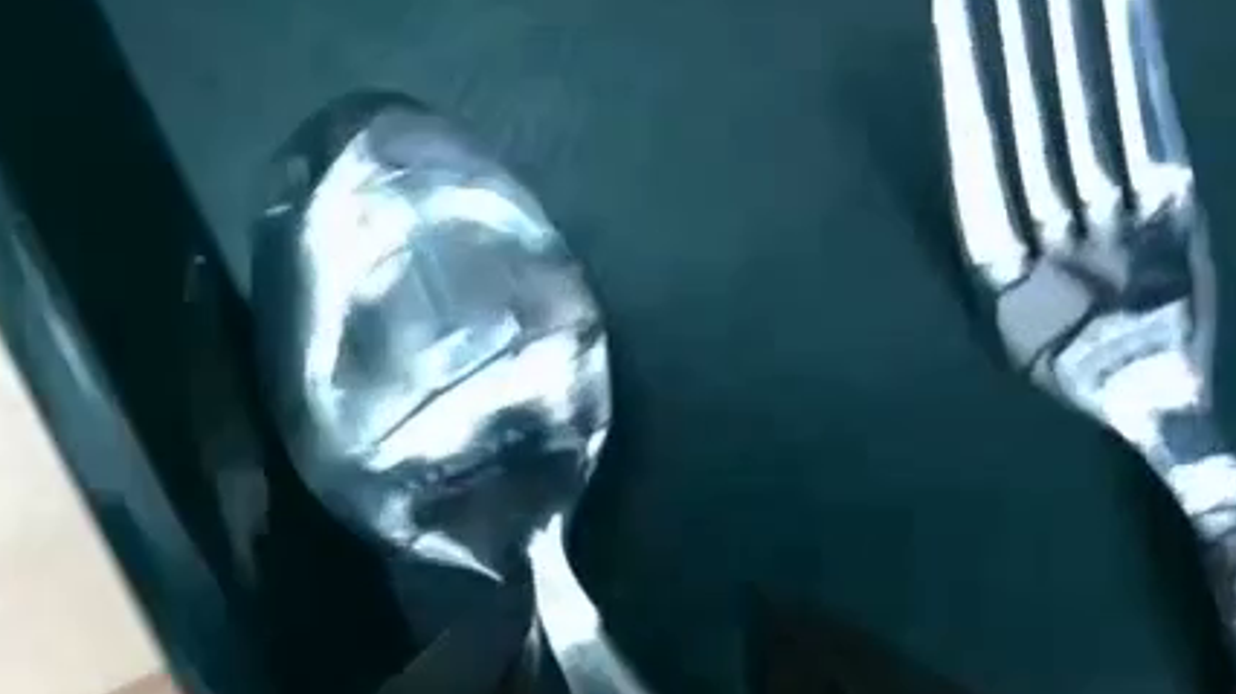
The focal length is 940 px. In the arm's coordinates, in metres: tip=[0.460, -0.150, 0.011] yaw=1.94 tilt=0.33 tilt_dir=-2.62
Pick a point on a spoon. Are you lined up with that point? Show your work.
Spoon: at (485, 486)
Going straight down, the gripper lands at: (633, 603)
Offset right in the picture ~ -0.018 m
Offset up in the picture ~ 0.015 m
Picture right, in the arm's axes = (cos(yaw), sin(yaw)) = (cos(1.94), sin(1.94)) = (-0.361, 0.933)
Picture up, in the arm's axes = (-sin(yaw), cos(yaw)) = (-0.933, -0.361)
Move = offset right * picture right + offset up * picture up = -0.018 * (-0.361, 0.933) + 0.015 * (-0.933, -0.361) = (-0.007, -0.022) m
New position = tip + move = (0.460, -0.150) + (-0.007, -0.022) = (0.453, -0.172) m
Length of the move = sqrt((-0.007)**2 + (-0.022)**2) = 0.023 m
Lined up (within 0.02 m)? 0.023 >= 0.02, so no
